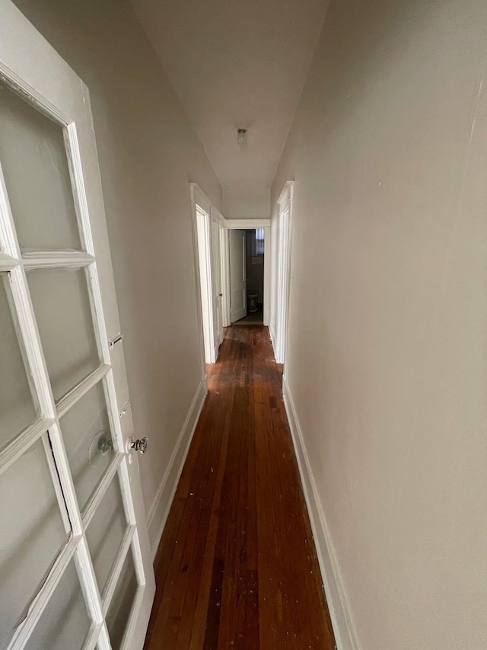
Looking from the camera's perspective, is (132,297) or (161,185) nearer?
(132,297)

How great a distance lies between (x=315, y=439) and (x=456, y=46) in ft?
5.07

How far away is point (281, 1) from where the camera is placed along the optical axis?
118cm

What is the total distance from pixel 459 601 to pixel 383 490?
0.84 ft

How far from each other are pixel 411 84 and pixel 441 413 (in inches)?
28.8

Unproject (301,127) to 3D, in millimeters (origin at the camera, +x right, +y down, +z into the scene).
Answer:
(419, -1419, 1892)

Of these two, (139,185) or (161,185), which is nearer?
(139,185)

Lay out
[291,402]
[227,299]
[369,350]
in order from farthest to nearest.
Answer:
[227,299], [291,402], [369,350]

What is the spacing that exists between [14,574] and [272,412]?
2.16 metres

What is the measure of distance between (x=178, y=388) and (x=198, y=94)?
6.93ft

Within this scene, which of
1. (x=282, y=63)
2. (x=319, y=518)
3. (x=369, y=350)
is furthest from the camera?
(x=282, y=63)

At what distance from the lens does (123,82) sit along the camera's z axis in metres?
1.13

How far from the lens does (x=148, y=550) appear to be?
112 cm

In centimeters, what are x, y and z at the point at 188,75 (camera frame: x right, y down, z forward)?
(-35, -158, 167)

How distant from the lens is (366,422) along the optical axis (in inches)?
32.9

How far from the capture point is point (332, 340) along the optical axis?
3.92ft

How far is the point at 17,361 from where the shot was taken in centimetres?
56

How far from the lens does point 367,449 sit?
2.72 ft

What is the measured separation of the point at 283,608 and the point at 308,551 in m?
0.28

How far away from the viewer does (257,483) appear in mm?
1765

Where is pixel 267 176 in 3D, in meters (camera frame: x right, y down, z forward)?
(0.36, -2.22, 3.93)

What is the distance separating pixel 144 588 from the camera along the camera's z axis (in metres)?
1.06

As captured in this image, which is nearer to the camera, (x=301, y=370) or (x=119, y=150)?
(x=119, y=150)
